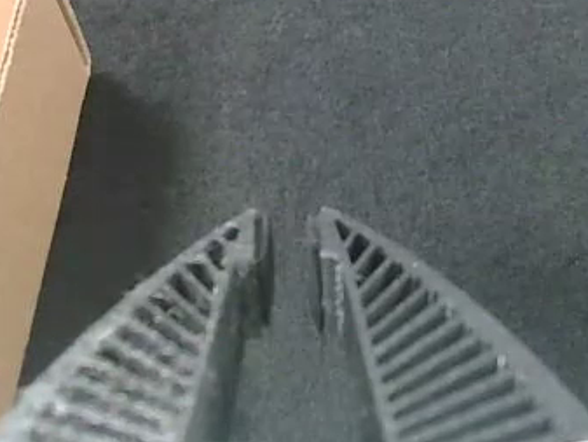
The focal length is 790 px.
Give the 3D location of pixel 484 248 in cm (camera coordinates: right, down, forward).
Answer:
(4.7, 0.7, 19.3)

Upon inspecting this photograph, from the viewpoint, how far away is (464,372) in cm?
9.7

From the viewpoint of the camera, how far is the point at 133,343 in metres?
0.107

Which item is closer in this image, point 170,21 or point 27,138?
point 27,138

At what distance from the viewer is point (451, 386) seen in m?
0.097

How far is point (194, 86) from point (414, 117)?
0.061 metres

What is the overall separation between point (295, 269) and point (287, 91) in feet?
0.170

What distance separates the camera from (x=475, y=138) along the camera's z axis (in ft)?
0.677

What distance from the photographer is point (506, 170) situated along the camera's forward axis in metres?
0.202

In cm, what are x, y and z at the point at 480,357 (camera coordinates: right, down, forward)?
(2.3, 1.7, 10.0)

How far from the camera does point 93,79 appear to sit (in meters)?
0.219

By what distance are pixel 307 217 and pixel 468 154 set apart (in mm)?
46

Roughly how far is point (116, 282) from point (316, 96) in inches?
2.79

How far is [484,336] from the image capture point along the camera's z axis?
10.1 centimetres

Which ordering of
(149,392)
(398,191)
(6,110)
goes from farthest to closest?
(398,191), (6,110), (149,392)

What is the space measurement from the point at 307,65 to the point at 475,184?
0.058 meters

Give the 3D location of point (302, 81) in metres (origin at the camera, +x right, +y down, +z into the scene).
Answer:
(0.002, -0.039, 0.216)

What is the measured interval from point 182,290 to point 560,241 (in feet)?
0.365

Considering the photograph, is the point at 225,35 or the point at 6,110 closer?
the point at 6,110

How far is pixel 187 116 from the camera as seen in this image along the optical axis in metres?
0.213

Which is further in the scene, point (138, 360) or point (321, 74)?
point (321, 74)

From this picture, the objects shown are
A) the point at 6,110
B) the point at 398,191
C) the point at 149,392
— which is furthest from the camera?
the point at 398,191

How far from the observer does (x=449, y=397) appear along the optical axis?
0.312 ft
